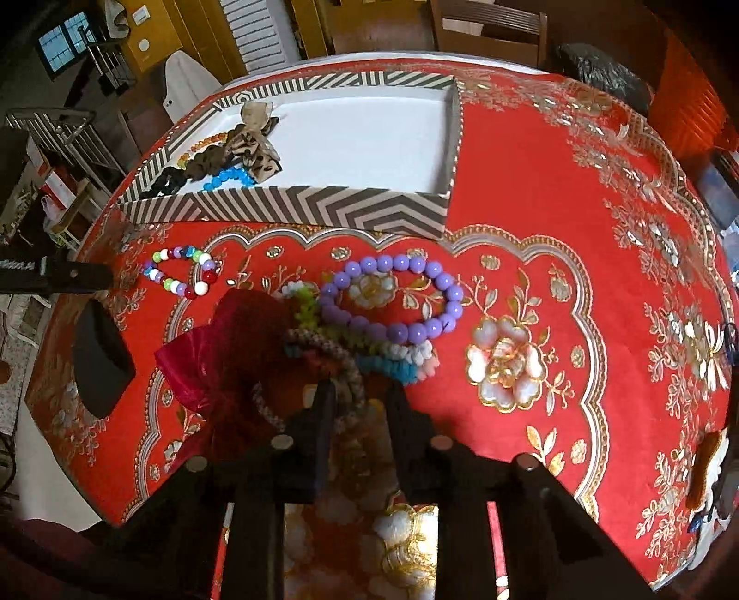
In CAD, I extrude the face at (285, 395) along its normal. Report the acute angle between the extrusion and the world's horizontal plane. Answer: 90°
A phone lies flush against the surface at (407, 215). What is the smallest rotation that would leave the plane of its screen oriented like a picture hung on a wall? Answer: 3°
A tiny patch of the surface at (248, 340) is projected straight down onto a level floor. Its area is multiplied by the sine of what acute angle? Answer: 74°
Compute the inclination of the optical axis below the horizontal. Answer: 62°
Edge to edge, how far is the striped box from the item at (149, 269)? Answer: 2.6 centimeters
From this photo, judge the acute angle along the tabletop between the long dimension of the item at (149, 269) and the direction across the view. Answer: 26°
